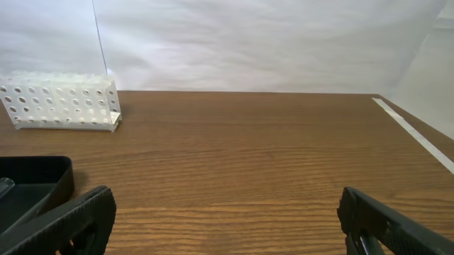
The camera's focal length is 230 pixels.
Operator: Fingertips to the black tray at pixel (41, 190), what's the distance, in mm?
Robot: 325
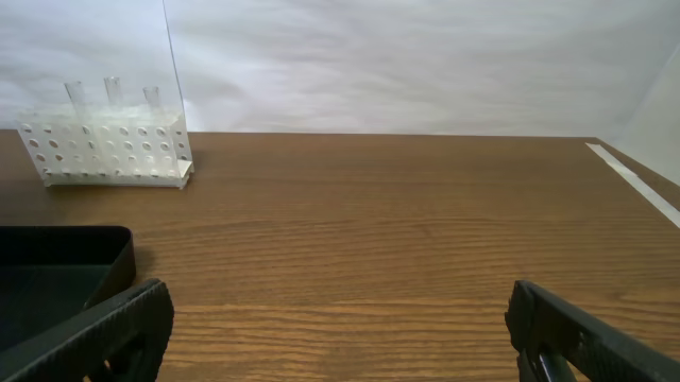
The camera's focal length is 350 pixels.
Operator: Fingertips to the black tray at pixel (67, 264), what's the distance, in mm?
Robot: 343
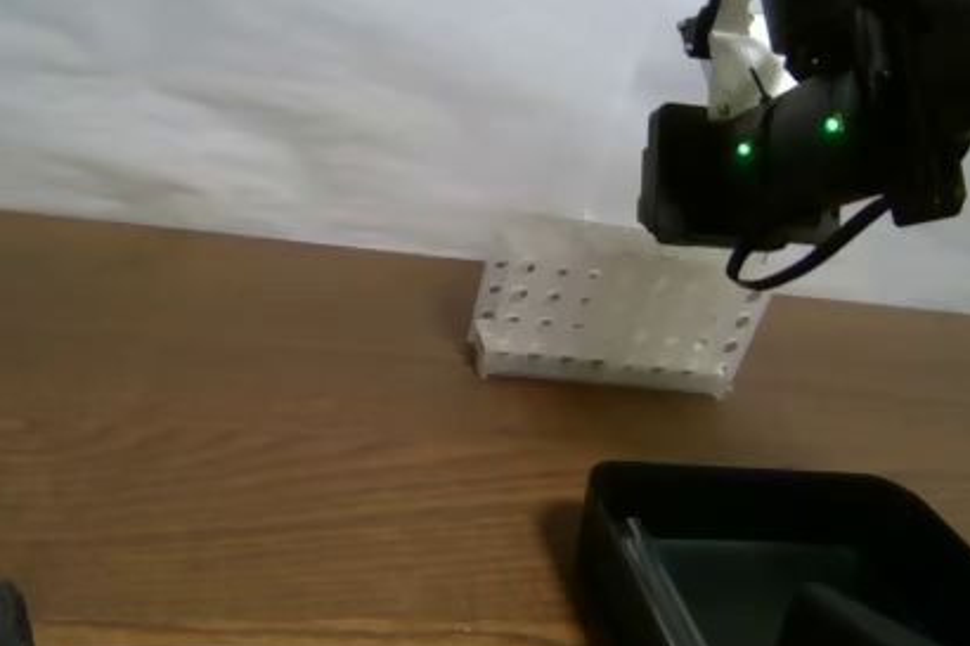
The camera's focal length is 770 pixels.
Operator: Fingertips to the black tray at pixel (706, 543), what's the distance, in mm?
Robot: 336
